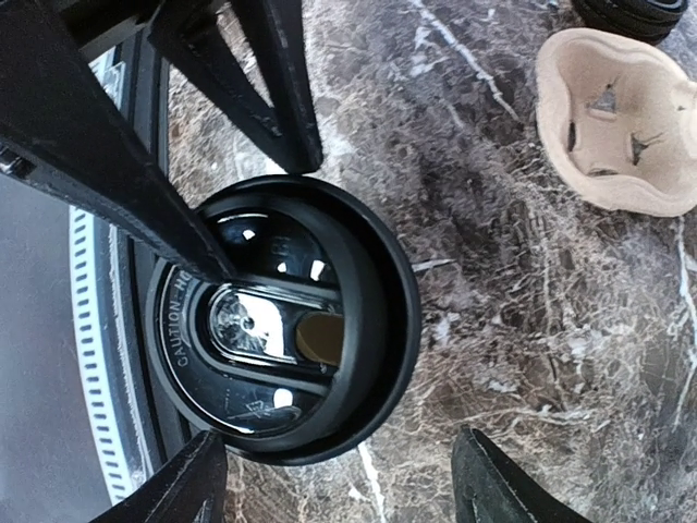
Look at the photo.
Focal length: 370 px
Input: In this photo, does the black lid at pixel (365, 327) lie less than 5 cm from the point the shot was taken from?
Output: no
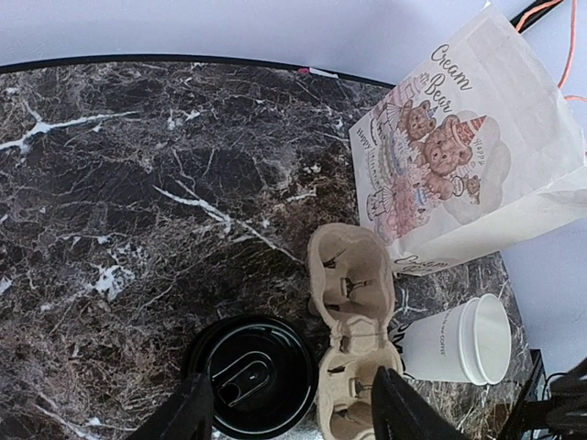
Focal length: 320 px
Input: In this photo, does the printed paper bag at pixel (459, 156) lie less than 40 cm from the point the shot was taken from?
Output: yes
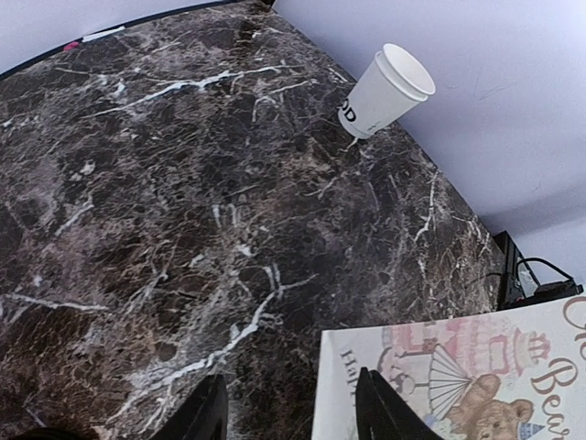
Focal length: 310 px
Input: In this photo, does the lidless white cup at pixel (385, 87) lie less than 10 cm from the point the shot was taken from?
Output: no
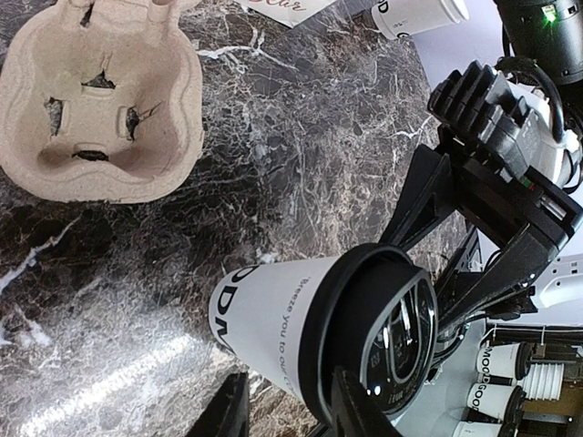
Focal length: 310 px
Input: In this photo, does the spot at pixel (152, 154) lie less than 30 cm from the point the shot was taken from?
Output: yes
